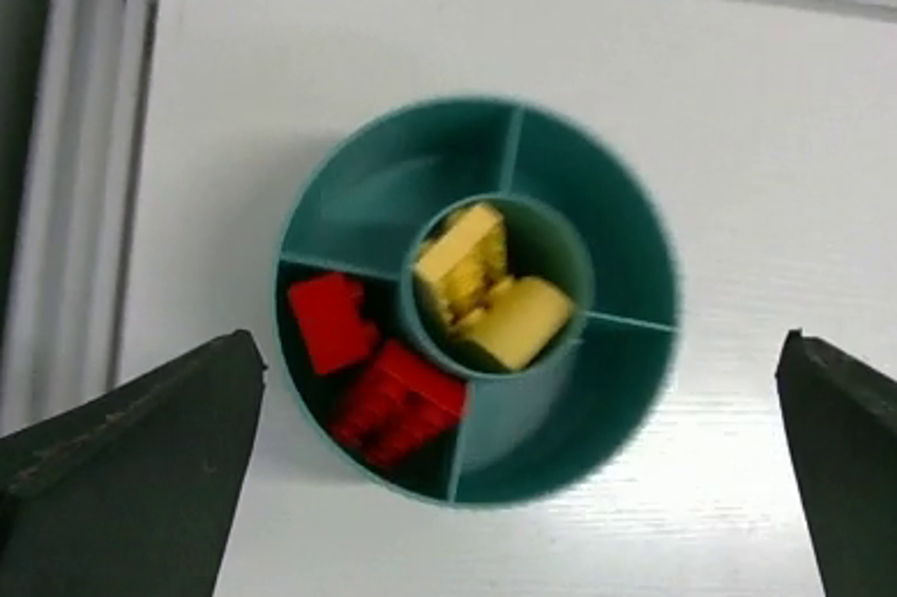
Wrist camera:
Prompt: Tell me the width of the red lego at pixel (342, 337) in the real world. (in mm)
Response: 20 millimetres

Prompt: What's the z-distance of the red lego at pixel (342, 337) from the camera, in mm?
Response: 309 millimetres

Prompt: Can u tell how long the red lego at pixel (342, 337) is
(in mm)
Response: 32 millimetres

